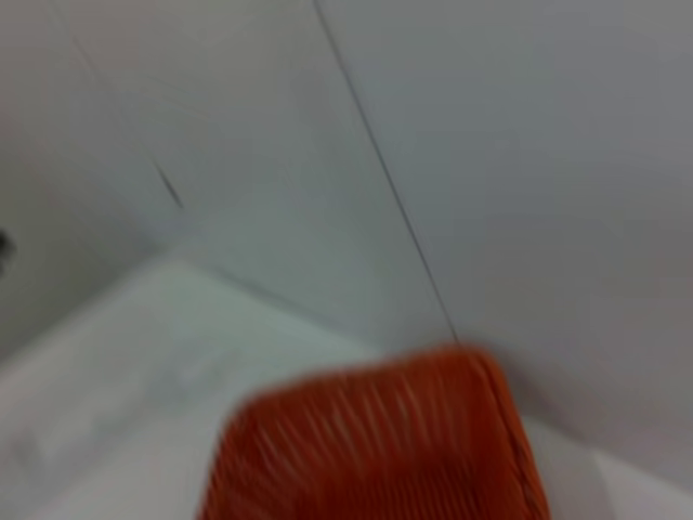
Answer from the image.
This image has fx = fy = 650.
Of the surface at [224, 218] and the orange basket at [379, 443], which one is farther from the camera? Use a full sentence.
Of the orange basket at [379, 443] and the surface at [224, 218], the more remote from the camera is the surface at [224, 218].
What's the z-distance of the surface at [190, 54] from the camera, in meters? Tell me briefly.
The surface at [190, 54] sits 0.510 m from the camera.
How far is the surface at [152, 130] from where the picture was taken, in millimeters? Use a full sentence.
Relative to the camera, the surface at [152, 130] sits at a depth of 666 mm.
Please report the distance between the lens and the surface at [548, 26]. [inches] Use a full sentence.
The camera is separated from the surface at [548, 26] by 10.7 in.
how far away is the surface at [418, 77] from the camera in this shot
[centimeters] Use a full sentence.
Seen from the camera, the surface at [418, 77] lies at a depth of 34.5 cm.
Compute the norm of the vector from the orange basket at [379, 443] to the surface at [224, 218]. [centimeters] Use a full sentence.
Measured in 3D, the distance from the orange basket at [379, 443] to the surface at [224, 218] is 29.6 cm.
